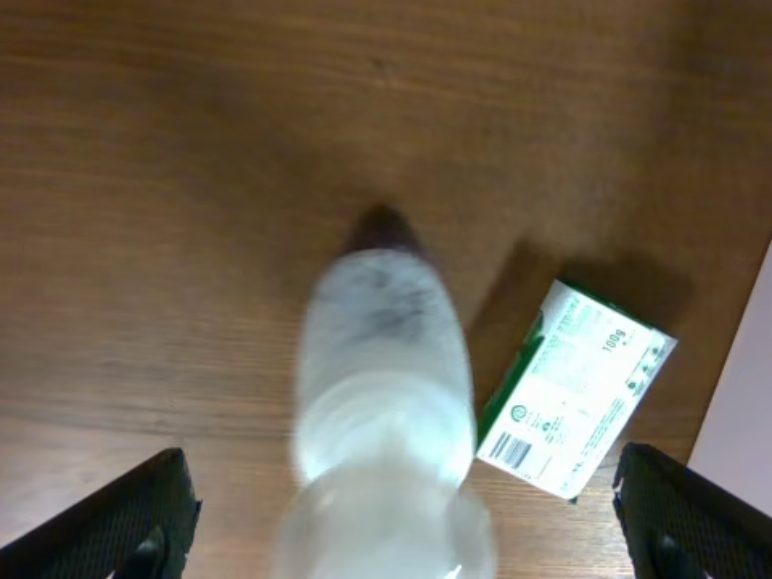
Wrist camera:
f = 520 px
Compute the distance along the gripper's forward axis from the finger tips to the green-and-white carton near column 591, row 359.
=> 4.5 inches.
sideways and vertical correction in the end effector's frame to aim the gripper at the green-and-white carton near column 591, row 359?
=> Right: 3.0 inches, down: 2.0 inches.
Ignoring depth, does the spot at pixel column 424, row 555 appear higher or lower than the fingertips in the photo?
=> Lower.
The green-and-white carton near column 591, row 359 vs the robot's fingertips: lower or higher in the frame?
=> Higher.
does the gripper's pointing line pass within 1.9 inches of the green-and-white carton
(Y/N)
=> N.
